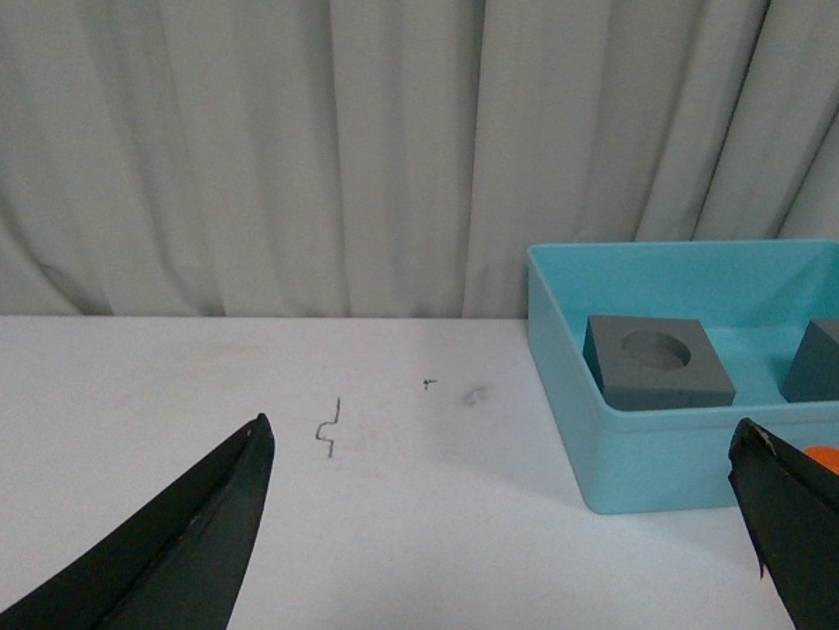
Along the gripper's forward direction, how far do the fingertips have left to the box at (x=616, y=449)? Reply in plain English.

Moving straight along its axis, the tool tip reaches the level of the box at (x=616, y=449) after 18.0 cm.

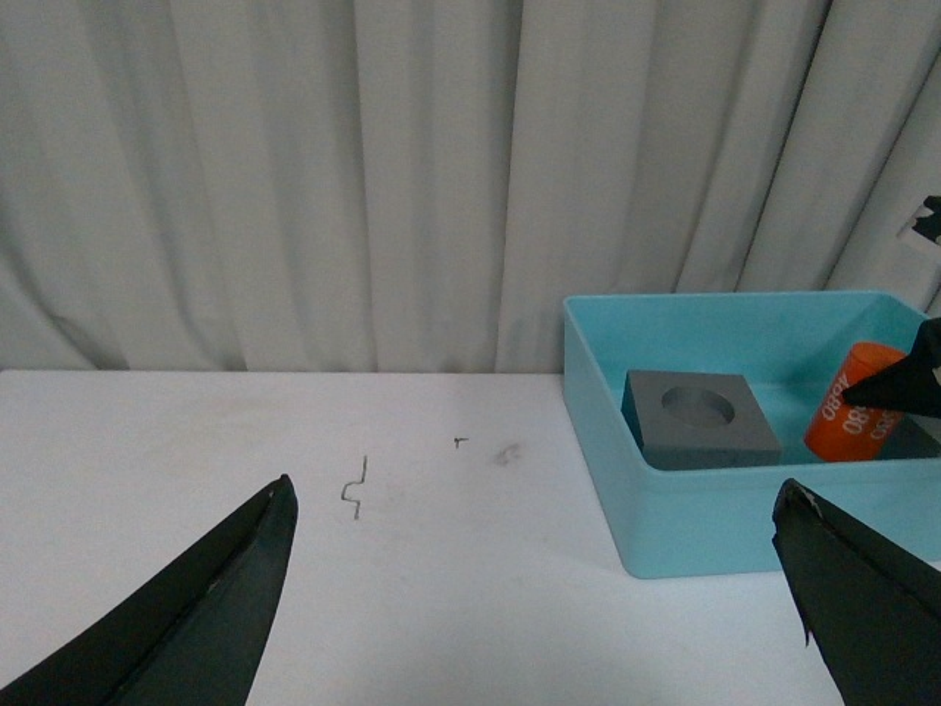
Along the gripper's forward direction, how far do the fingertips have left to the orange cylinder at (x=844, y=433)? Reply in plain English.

Moving straight along its axis, the tool tip reaches the level of the orange cylinder at (x=844, y=433) after 27.2 cm.

